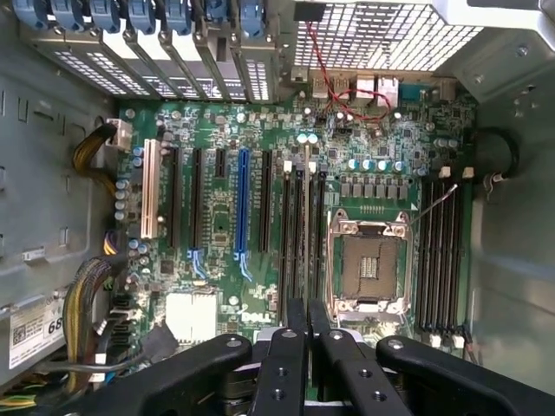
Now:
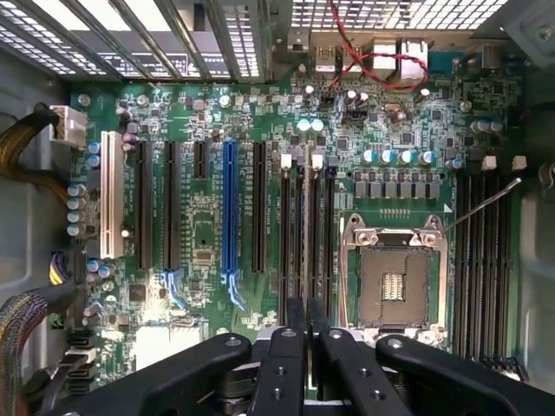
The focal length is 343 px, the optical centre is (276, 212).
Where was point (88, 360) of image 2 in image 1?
[127, 318]
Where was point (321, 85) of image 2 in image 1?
[317, 107]
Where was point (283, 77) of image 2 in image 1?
[287, 99]
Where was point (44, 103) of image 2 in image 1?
[101, 116]
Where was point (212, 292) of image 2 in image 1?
[226, 268]
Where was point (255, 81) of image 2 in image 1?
[265, 102]
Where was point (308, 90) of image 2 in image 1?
[306, 111]
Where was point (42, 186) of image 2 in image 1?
[98, 181]
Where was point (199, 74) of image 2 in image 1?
[221, 96]
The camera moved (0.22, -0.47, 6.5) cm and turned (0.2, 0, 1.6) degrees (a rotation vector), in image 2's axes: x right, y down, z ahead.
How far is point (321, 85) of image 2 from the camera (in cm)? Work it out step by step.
In image 1: (317, 107)
Lens distortion: small
With the camera's turn undone = (317, 107) rotated by (-0.2, 0, -1.6) degrees = (314, 107)
Disparity in y = 107 - 85 = 22 px
Pixels from centre = 107 - 212 = -105 px
Depth = (focal length · move down - pixels from centre · move ahead) / disparity = (343 · (-0.47) - (-105) · 6.5) / 22 = (-161.21 - (-682.5)) / 22 = 521.29 / 22 = 23.7 cm
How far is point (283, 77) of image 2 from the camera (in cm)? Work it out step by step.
In image 1: (287, 99)
Lens distortion: small
With the camera's turn undone = (287, 99) rotated by (-0.2, 0, -1.6) degrees = (284, 100)
Disparity in y = 100 - 77 = 23 px
Pixels from centre = 100 - 212 = -112 px
Depth = (focal length · move down - pixels from centre · move ahead) / disparity = (343 · (-0.47) - (-112) · 6.5) / 23 = (-161.21 - (-728)) / 23 = 566.79 / 23 = 24.6 cm
